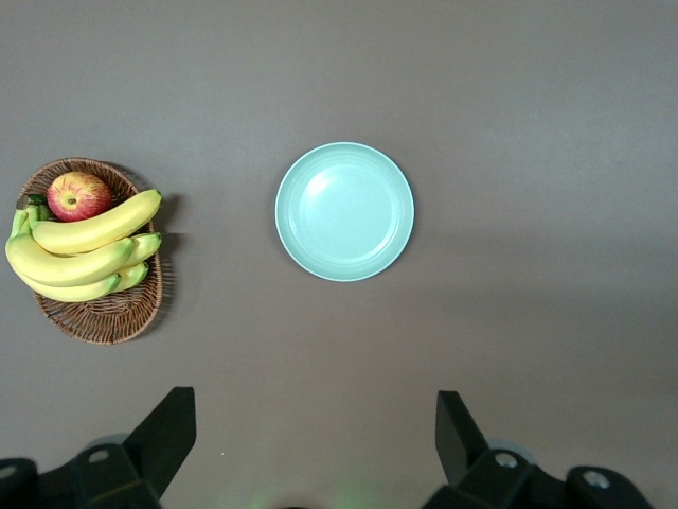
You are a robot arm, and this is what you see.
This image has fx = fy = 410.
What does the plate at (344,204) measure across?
19.7 cm
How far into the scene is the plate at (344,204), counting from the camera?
60.5 cm
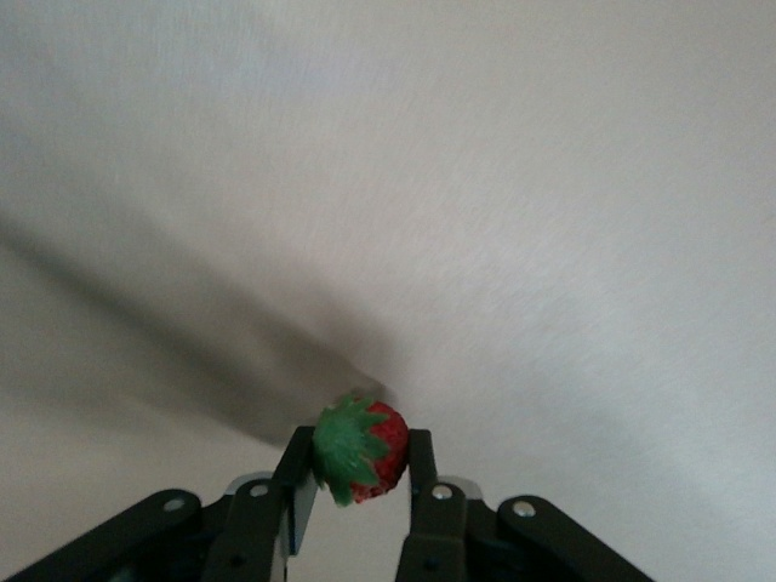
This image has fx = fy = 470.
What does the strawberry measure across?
2.8 cm
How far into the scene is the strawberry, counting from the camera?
13.8 cm
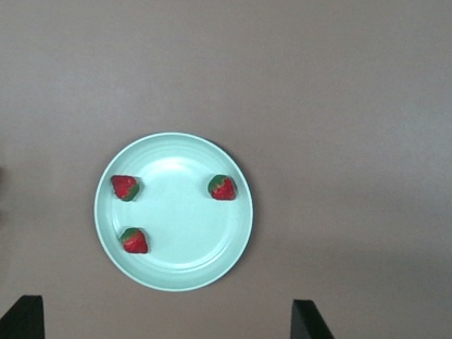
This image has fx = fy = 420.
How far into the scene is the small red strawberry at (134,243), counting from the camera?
52.6 cm
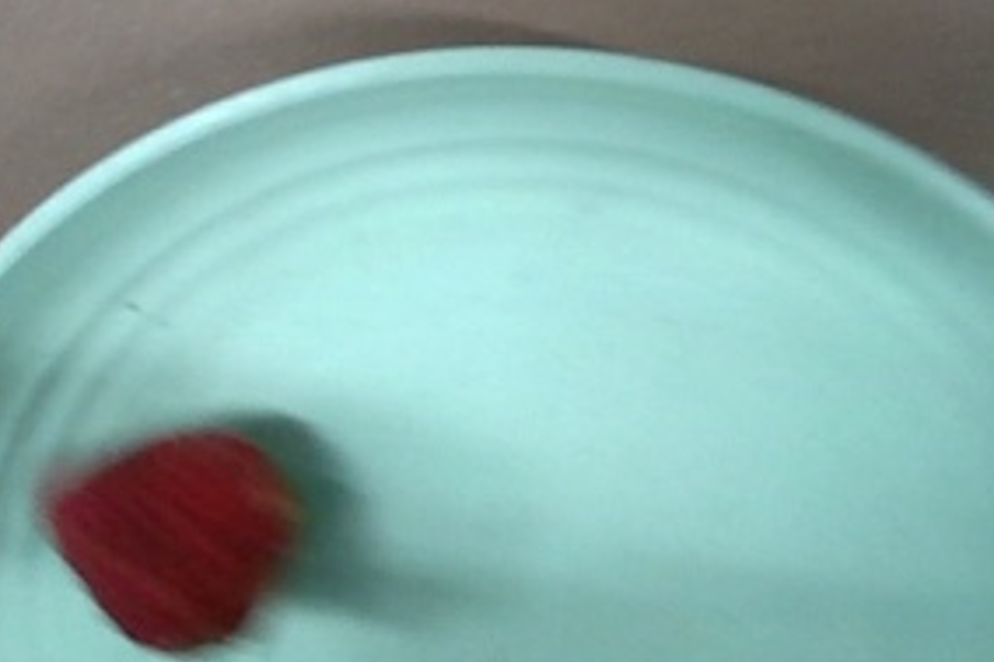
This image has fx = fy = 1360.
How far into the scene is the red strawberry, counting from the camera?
17.9 cm
